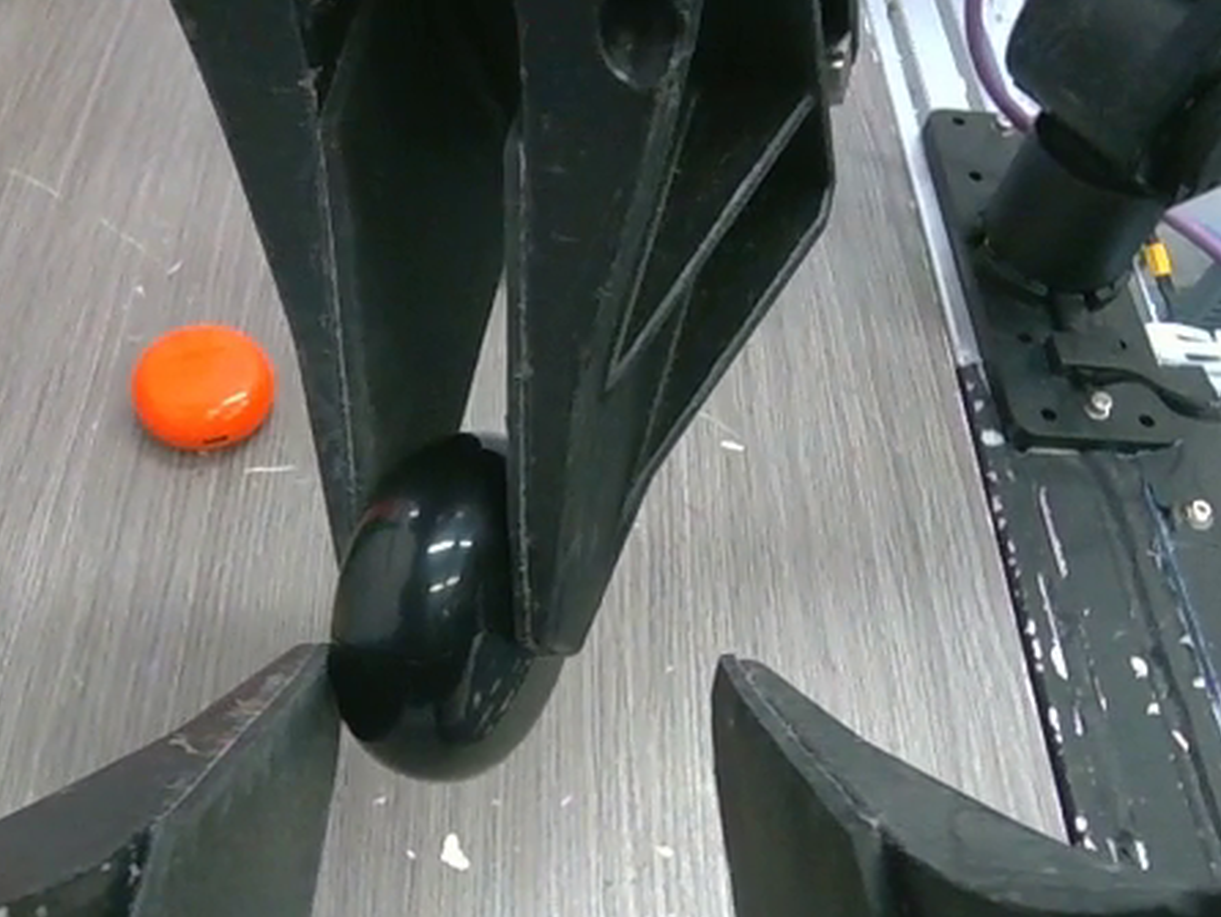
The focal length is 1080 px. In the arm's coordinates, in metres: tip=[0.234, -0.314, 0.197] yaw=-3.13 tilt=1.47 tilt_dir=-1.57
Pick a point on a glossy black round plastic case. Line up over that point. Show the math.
Glossy black round plastic case: pixel (436, 622)
Spot straight below the gripper: (521, 670)
Error right in the picture ~ -0.011 m
Error up in the picture ~ -0.003 m
Picture right, in the arm's axes = (cos(yaw), sin(yaw)) = (cos(-3.13), sin(-3.13)) = (-1.000, -0.012)
Picture up, in the arm's axes = (-sin(yaw), cos(yaw)) = (0.012, -1.000)
Move = error right * picture right + error up * picture up = -0.011 * (-1.000, -0.012) + (-0.003) * (0.012, -1.000) = (0.011, 0.003) m
New position = tip + move = (0.234, -0.314) + (0.011, 0.003) = (0.245, -0.311) m
Distance to move = sqrt(0.011**2 + 0.003**2) = 0.011 m
Lined up already (within 0.02 m)? 0.011 < 0.02, so yes
